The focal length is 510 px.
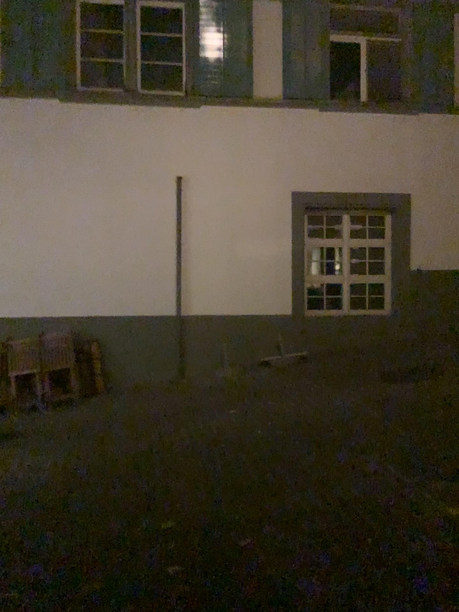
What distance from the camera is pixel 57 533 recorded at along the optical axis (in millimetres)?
3266

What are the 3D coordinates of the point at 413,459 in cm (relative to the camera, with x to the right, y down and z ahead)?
(137, 119, 380)

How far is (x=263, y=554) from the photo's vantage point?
9.21 feet

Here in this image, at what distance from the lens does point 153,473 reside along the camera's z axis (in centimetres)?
410

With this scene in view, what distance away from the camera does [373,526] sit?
2941 mm

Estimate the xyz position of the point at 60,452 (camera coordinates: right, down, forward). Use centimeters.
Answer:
(-157, 142, 478)

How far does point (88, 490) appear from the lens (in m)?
3.92

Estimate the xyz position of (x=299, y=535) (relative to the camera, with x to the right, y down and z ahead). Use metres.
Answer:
(0.40, 1.36, 2.94)

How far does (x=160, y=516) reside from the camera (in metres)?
3.37

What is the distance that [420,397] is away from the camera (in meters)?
4.99

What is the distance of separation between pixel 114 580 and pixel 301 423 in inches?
96.3

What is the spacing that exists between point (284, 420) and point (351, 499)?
1.60 meters

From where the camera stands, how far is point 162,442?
4.76m

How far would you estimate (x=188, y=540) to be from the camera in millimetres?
3023
